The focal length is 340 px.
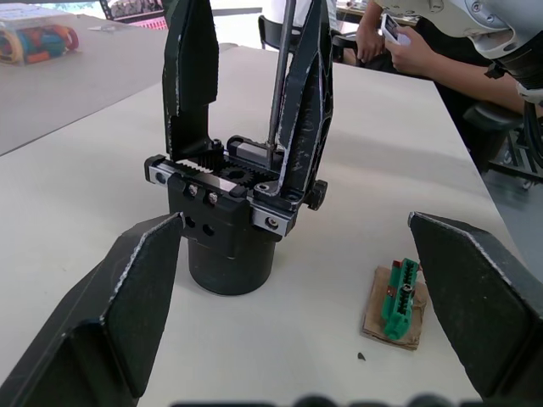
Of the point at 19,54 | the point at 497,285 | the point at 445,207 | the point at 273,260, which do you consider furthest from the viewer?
the point at 19,54

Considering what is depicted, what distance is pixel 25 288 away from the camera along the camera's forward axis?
6.63 inches

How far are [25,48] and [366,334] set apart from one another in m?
0.525

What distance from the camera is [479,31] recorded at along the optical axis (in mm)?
222

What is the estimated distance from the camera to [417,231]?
0.096 meters

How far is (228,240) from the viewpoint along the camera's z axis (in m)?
0.140

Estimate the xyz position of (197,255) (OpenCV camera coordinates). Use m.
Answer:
(-0.037, 0.028, 0.168)

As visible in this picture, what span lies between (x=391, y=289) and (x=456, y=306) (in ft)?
0.355

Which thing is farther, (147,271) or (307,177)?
(307,177)

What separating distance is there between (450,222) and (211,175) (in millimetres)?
96

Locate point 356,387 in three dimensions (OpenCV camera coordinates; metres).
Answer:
(0.038, 0.082, 0.146)

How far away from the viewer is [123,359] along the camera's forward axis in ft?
0.204

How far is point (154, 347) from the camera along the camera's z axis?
0.253 ft

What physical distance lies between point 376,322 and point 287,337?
0.047m

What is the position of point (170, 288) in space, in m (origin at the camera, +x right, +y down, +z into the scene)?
(-0.027, 0.024, 0.091)

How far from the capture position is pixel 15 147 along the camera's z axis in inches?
11.11

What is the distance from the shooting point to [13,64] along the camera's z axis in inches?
17.14

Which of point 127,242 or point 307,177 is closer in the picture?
point 127,242

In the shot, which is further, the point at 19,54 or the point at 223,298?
the point at 19,54

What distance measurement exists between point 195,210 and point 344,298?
9.9 centimetres

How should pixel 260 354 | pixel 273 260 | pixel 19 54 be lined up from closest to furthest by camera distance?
pixel 260 354
pixel 273 260
pixel 19 54

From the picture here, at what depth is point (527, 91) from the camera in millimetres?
249
